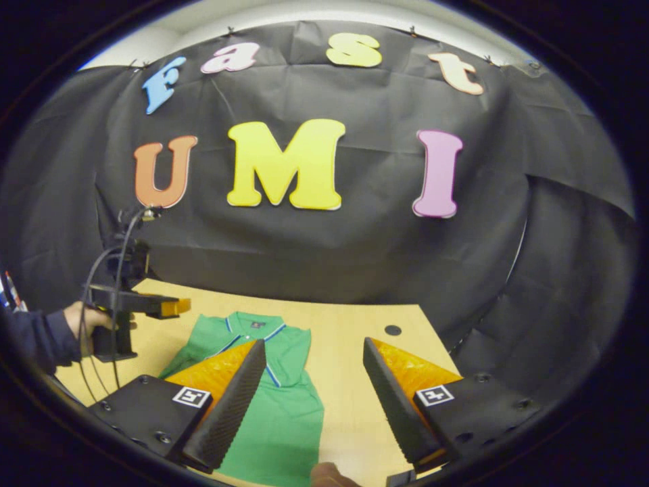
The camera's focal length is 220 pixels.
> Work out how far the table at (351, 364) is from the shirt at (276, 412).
About 22.3 centimeters.
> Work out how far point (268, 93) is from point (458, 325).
About 121.5 centimeters.
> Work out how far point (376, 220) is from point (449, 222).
About 25.5 centimeters.
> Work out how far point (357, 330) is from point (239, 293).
About 43.0 centimeters.
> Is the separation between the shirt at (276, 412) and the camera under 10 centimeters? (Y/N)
N
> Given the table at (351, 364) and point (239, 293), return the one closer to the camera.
The table at (351, 364), by the look of it.
